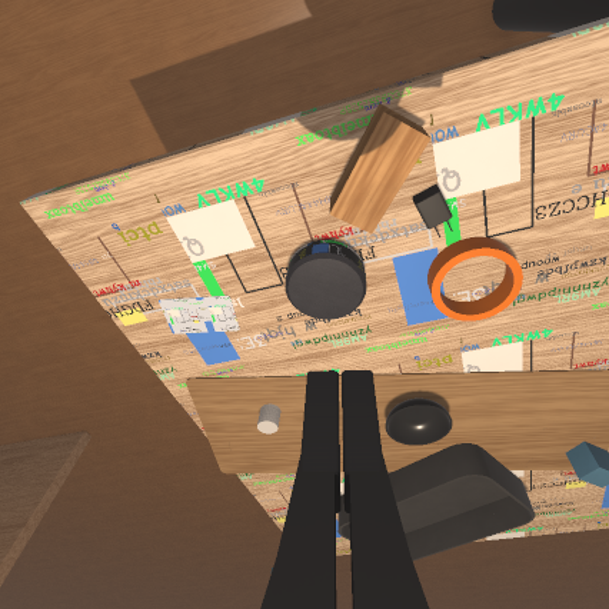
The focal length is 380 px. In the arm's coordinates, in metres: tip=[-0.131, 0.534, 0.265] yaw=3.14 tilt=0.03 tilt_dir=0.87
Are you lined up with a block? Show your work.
Block: pixel (378, 169)
Spot straight below the gripper: (341, 151)
Error right in the picture ≈ 0.030 m
Error up in the picture ≈ -0.005 m
Picture right, in the arm's axes = (cos(yaw), sin(yaw)) = (cos(3.14), sin(3.14)) = (-1.000, 0.002)
Picture up, in the arm's axes = (-sin(yaw), cos(yaw)) = (-0.002, -1.000)
Move = error right · picture right + error up · picture up = 0.030 · (-1.000, 0.002) + (-0.005) · (-0.002, -1.000) = (-0.030, 0.005) m
Goal = tip + move = (-0.131, 0.534) + (-0.030, 0.005) = (-0.161, 0.539) m
Length of the move = √((-0.030)² + 0.005²) = 0.030 m
Lined up (within 0.02 m)? 0.030 ≥ 0.02, so no
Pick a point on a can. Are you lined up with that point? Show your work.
Can: pixel (326, 279)
Spot straight below the gripper: (341, 151)
Error right in the picture ≈ -0.016 m
Error up in the picture ≈ -0.118 m
Picture right, in the arm's axes = (cos(yaw), sin(yaw)) = (cos(3.14), sin(3.14)) = (-1.000, 0.002)
Picture up, in the arm's axes = (-sin(yaw), cos(yaw)) = (-0.002, -1.000)
Move = error right · picture right + error up · picture up = -0.016 · (-1.000, 0.002) + (-0.118) · (-0.002, -1.000) = (0.016, 0.118) m
Goal = tip + move = (-0.131, 0.534) + (0.016, 0.118) = (-0.115, 0.652) m
Length of the move = √(0.016² + 0.118²) = 0.119 m
Lined up (within 0.02 m)? 0.119 ≥ 0.02, so no
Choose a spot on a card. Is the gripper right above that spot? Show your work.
Card: pixel (200, 315)
Spot straight below the gripper: (341, 151)
Error right in the picture ≈ -0.172 m
Error up in the picture ≈ -0.192 m
Picture right, in the arm's axes = (cos(yaw), sin(yaw)) = (cos(3.14), sin(3.14)) = (-1.000, 0.002)
Picture up, in the arm's axes = (-sin(yaw), cos(yaw)) = (-0.002, -1.000)
Move = error right · picture right + error up · picture up = -0.172 · (-1.000, 0.002) + (-0.192) · (-0.002, -1.000) = (0.172, 0.192) m
Goal = tip + move = (-0.131, 0.534) + (0.172, 0.192) = (0.041, 0.726) m
Length of the move = √(0.172² + 0.192²) = 0.258 m
Lined up (within 0.02 m)? 0.258 ≥ 0.02, so no
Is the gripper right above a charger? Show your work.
Charger: pixel (432, 208)
Spot straight below the gripper: (341, 151)
Error right in the picture ≈ 0.084 m
Error up in the picture ≈ -0.048 m
Picture right, in the arm's axes = (cos(yaw), sin(yaw)) = (cos(3.14), sin(3.14)) = (-1.000, 0.002)
Picture up, in the arm's axes = (-sin(yaw), cos(yaw)) = (-0.002, -1.000)
Move = error right · picture right + error up · picture up = 0.084 · (-1.000, 0.002) + (-0.048) · (-0.002, -1.000) = (-0.084, 0.048) m
Goal = tip + move = (-0.131, 0.534) + (-0.084, 0.048) = (-0.215, 0.582) m
Length of the move = √((-0.084)² + 0.048²) = 0.097 m
Lined up (within 0.02 m)? 0.097 ≥ 0.02, so no
